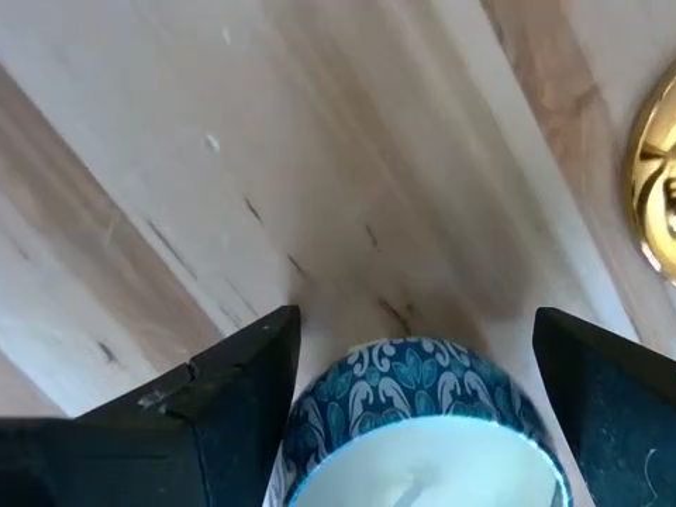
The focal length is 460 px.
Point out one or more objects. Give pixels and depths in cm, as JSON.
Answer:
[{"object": "patterned cup", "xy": [418, 421], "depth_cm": 8.1}]

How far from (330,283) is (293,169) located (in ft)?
0.090

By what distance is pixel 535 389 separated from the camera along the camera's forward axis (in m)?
0.116

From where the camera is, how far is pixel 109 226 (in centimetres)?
10.4

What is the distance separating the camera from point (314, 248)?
105 millimetres

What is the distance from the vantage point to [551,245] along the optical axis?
0.105 metres

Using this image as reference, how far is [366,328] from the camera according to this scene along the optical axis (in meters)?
0.111

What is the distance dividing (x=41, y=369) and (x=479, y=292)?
0.106 m

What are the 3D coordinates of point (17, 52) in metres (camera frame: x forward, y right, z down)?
(0.095, -0.062, -0.039)

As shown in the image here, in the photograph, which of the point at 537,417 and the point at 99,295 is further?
the point at 99,295

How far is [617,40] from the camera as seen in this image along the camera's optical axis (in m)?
0.093

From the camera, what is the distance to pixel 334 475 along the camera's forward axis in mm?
84

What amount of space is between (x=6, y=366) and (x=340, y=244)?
0.083 m

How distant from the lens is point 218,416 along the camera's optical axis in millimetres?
66

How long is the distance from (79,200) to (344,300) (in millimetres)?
61

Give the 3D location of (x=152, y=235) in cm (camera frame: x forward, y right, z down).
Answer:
(10.5, -4.0, -0.4)
